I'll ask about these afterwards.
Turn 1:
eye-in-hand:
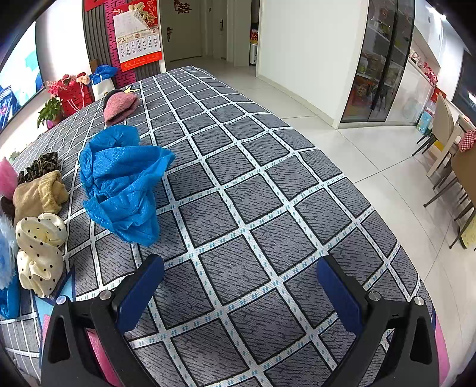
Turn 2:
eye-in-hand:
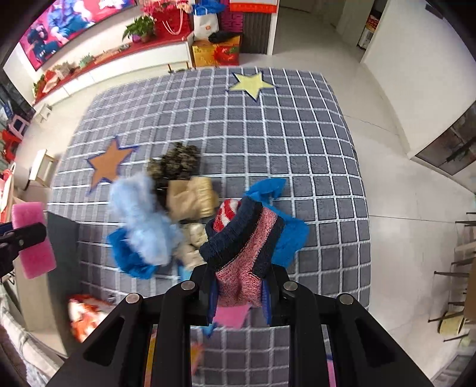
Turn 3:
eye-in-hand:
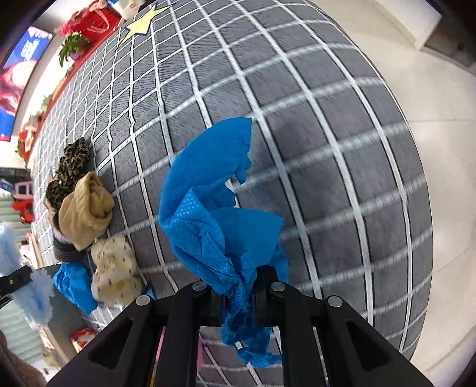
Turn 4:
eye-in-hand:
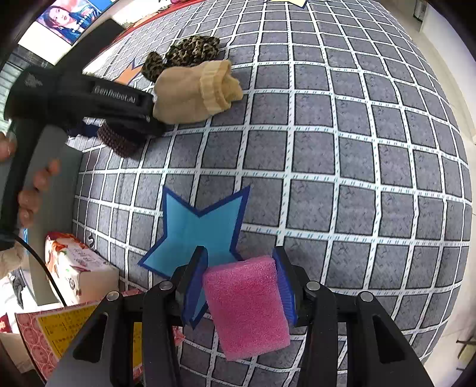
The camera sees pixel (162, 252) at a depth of 18.0 cm.
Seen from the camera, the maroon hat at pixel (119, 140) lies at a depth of 17.2 cm.
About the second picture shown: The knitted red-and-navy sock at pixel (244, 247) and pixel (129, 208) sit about 19.1 cm from each other.
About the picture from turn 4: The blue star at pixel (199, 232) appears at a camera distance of 17.2 cm.
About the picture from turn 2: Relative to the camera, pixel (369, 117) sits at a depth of 111.2 cm.
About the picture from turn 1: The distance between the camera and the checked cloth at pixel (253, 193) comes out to 17.0 cm.
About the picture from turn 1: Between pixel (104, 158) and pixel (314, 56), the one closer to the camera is pixel (104, 158).
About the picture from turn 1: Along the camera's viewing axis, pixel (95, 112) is 30.5 cm out.
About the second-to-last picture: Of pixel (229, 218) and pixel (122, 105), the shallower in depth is pixel (229, 218).
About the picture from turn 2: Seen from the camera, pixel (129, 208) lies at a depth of 21.2 cm.
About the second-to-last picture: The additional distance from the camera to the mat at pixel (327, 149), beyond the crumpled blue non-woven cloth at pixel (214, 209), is 4.7 cm.
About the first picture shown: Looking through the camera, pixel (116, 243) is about 13.9 cm away.
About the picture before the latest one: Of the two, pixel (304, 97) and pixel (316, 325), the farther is pixel (304, 97).
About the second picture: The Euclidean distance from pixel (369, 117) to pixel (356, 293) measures 149.9 cm.
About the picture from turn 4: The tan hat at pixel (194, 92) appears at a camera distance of 14.6 cm.
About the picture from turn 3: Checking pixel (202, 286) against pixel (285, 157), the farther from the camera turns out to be pixel (285, 157).
